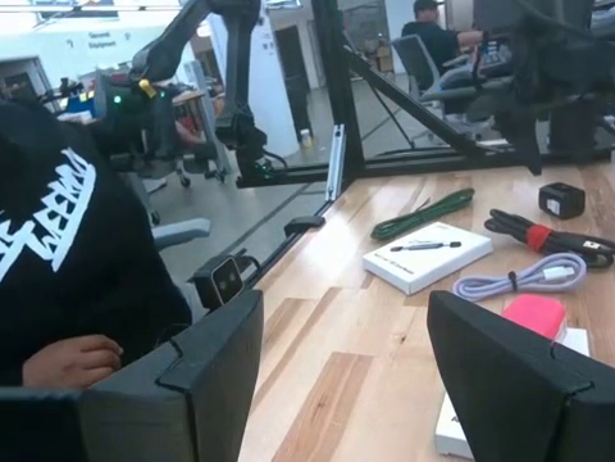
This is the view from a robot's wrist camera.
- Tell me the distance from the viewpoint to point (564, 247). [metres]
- It's roughly 0.403 m from the lens.
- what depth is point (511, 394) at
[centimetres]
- Around 7.1 cm.
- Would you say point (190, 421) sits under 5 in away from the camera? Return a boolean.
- true
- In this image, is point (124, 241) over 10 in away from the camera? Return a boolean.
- true
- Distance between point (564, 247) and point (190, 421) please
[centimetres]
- roughly 43.7 cm
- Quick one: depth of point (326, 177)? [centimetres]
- 80.8 cm, roughly.
